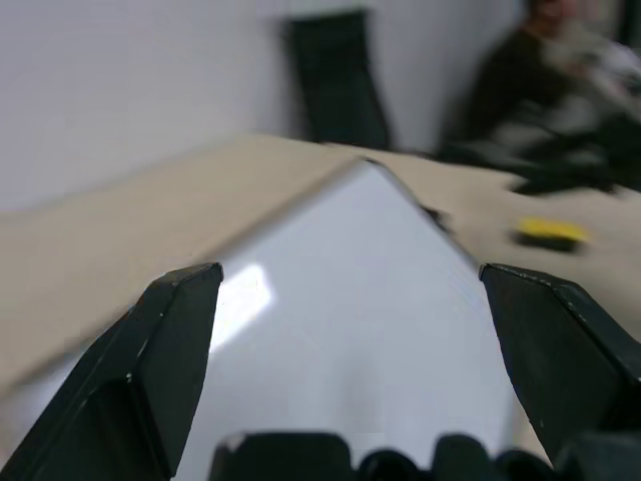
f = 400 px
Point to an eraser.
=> (550,232)
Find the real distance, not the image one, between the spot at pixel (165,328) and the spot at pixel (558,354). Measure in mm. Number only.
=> 71
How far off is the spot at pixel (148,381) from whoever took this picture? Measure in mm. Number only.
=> 62
